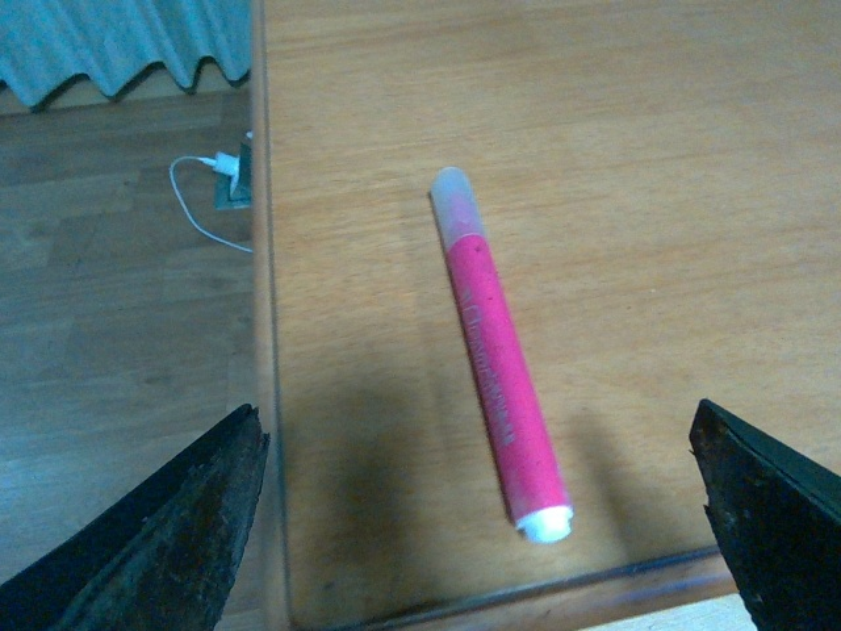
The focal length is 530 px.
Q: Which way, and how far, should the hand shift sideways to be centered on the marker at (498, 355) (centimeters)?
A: 1.4 centimeters to the right
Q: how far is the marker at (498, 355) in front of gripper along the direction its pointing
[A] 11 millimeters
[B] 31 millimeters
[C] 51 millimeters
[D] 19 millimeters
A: [C]
